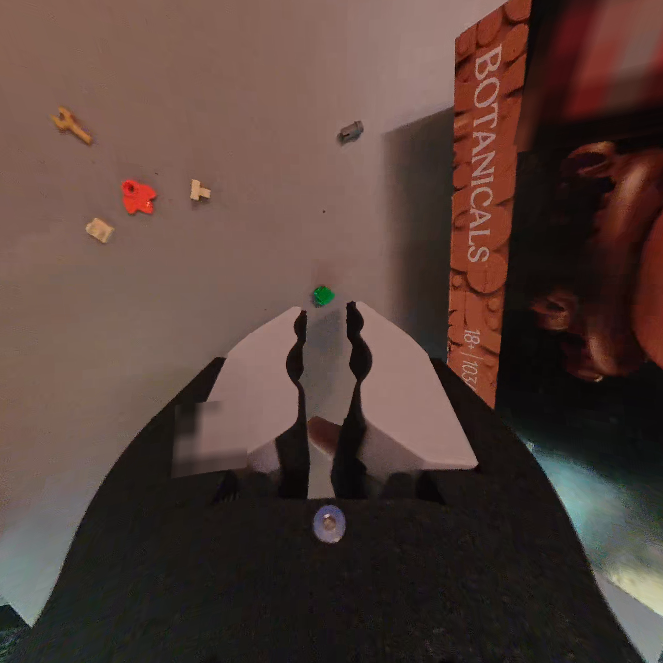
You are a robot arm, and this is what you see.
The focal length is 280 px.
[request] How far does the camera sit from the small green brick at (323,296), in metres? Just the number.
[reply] 0.148
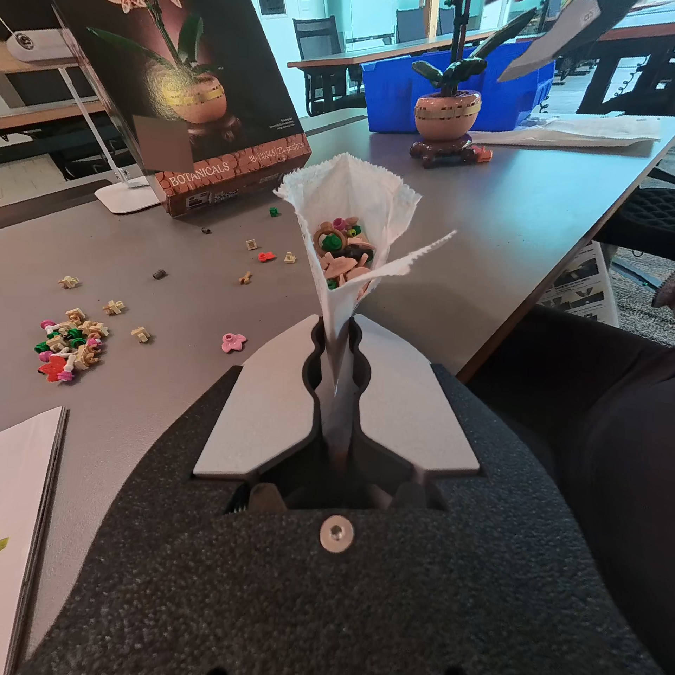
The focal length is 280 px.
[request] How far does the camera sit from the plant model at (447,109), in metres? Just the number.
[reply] 0.345
